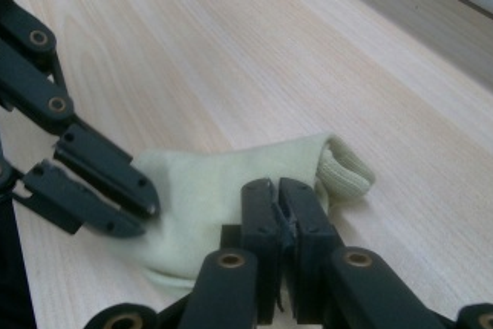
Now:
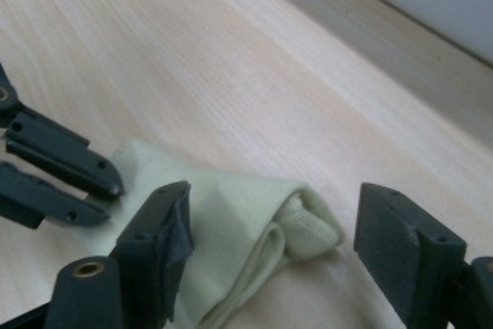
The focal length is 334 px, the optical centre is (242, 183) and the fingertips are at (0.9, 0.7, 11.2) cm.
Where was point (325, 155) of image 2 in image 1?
[395, 146]
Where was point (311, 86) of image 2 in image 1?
[379, 78]
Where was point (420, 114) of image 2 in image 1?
out of view
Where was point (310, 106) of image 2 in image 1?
[378, 97]
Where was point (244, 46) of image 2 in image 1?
[310, 38]
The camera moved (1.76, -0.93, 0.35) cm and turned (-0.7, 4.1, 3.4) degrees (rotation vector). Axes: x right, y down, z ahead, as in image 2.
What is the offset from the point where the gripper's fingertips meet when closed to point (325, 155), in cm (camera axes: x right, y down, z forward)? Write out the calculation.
Same point in image 1: (395, 146)
Lens distortion: small
Corrected for the turn = (395, 146) rotated by (0.7, -4.1, -3.4) degrees = (365, 135)
Disparity in x = 365 - 325 = 40 px
Pixels from centre = 365 - 242 = 123 px
Depth = (focal length * move right - pixels from centre * move ahead) / disparity = (334 * 1.76 - 123 * 0.35) / 40 = (587.84 - 43.05) / 40 = 544.79 / 40 = 13.6 cm
Right of the camera = (x - centre x) * depth / focal length = (325 - 242) * 13.6 / 334 = 3.4 cm
Down from the camera = (y - centre y) * depth / focal length = (155 - 183) * 13.6 / 334 = -1.1 cm
Offset = (right, down, depth) - fingertips = (3.4, -1.1, 13.6) - (0.9, 0.7, 11.2) = (2.5, -1.8, 2.4) cm
Between the fingers? no
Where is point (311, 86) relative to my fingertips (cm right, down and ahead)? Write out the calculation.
Same point in image 1: (379, 78)
Lens distortion: small
Corrected for the turn = (379, 78) rotated by (0.7, -4.1, -3.4) degrees = (346, 69)
Disparity in x = 346 - 311 = 35 px
Pixels from centre = 346 - 242 = 104 px
Depth = (focal length * move right - pixels from centre * move ahead) / disparity = (334 * 1.76 - 104 * 0.35) / 35 = (587.84 - 36.4) / 35 = 551.44 / 35 = 15.8 cm
Right of the camera = (x - centre x) * depth / focal length = (311 - 242) * 15.8 / 334 = 3.3 cm
Down from the camera = (y - centre y) * depth / focal length = (86 - 183) * 15.8 / 334 = -4.6 cm
Offset = (right, down, depth) - fingertips = (3.3, -4.6, 15.8) - (0.9, 0.7, 11.2) = (2.4, -5.3, 4.6) cm
Between the fingers? no
